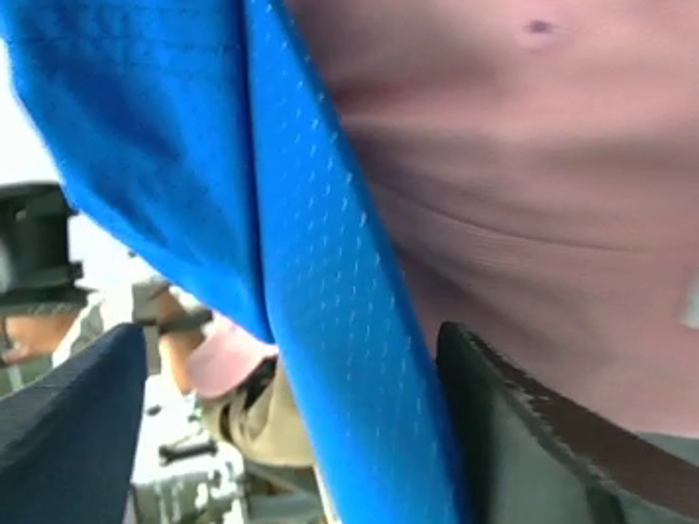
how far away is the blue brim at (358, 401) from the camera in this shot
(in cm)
12.6

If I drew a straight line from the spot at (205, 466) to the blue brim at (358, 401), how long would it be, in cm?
333.1

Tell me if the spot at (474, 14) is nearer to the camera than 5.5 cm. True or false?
False

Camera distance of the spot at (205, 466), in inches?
129.4

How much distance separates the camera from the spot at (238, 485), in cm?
346.9

